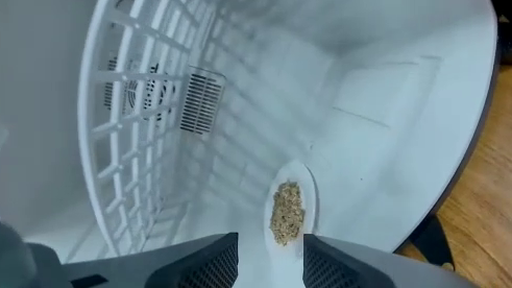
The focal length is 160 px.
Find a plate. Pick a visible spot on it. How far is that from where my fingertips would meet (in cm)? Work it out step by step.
Where the fingertips would meet: pixel (258, 233), depth ≈ 10.7 cm
Plate: pixel (294, 171), depth ≈ 24.4 cm
Ahead = object depth − fingertip depth = 24.4 − 10.7 = 13.7 cm
Right of the fingertips ≈ 4.8 cm
Down from the fingertips ≈ -3.4 cm
Distance = √(ahead² + right² + down²) = √(13.7² + 4.8² + (-3.4)²) = 14.9 cm
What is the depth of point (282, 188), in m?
0.260
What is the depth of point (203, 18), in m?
0.165
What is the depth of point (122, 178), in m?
0.111
